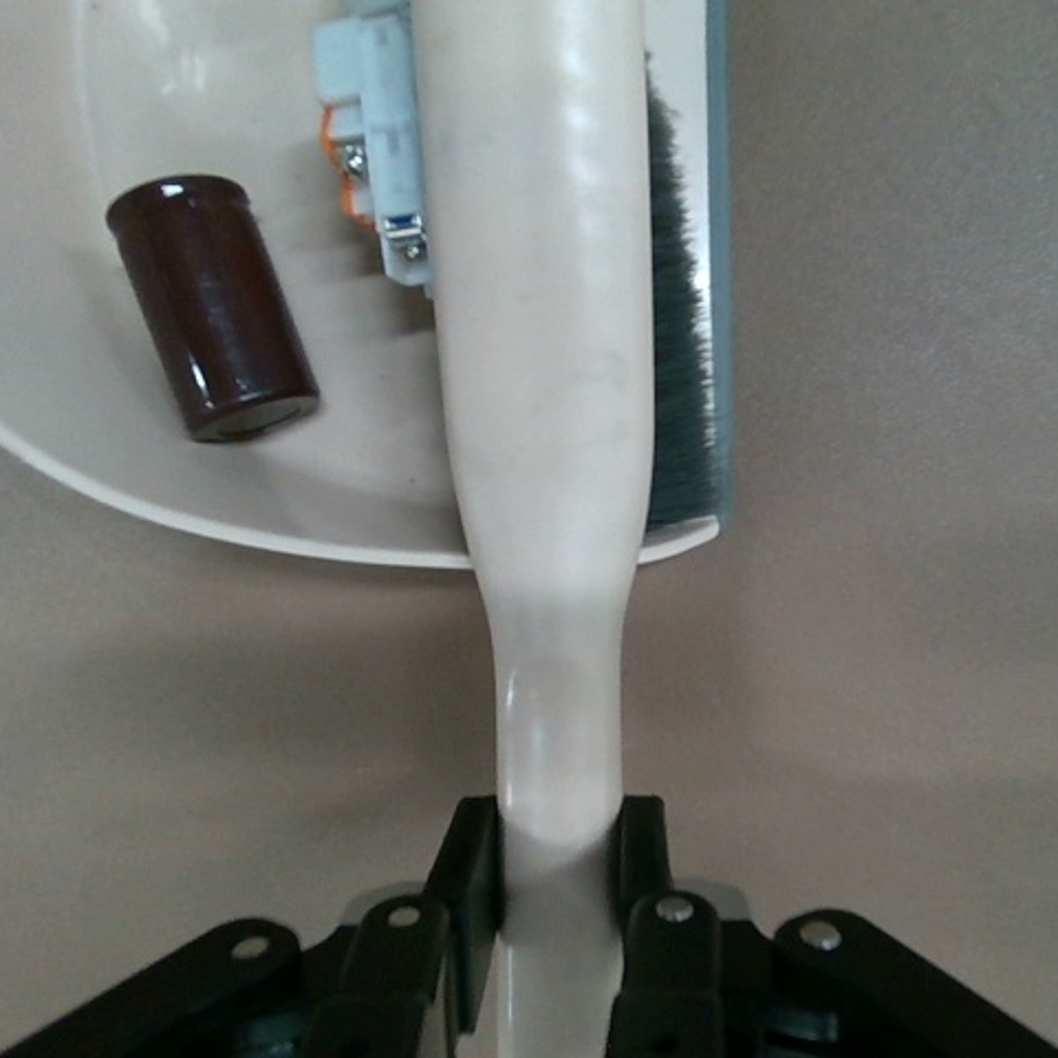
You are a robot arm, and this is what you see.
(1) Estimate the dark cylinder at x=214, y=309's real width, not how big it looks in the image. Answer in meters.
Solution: 0.029 m
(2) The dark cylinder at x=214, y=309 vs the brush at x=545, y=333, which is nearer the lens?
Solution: the brush
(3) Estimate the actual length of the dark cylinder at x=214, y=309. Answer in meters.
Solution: 0.054 m
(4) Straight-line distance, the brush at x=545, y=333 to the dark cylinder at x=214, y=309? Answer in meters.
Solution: 0.083 m
